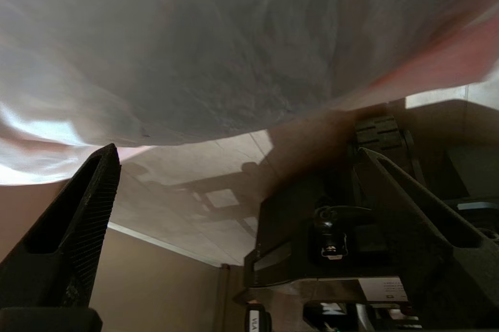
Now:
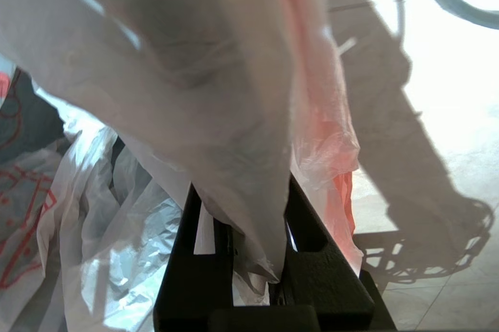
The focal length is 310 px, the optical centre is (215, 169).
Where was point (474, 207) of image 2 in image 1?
out of view
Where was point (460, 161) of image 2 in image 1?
out of view
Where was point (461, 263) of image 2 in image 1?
out of view
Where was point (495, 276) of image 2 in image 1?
out of view
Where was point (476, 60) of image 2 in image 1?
out of view
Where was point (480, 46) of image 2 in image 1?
out of view
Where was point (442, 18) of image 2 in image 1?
out of view
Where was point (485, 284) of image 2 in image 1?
out of view
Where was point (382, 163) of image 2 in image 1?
out of view
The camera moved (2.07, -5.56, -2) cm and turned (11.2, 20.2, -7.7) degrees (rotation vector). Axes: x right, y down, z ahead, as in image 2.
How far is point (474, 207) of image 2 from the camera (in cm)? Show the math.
Same point in image 1: out of view, so can't triangulate
Estimated depth ≈ 50.1 cm
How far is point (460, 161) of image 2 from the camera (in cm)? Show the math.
Same point in image 1: out of view, so can't triangulate
Estimated depth ≈ 45.1 cm
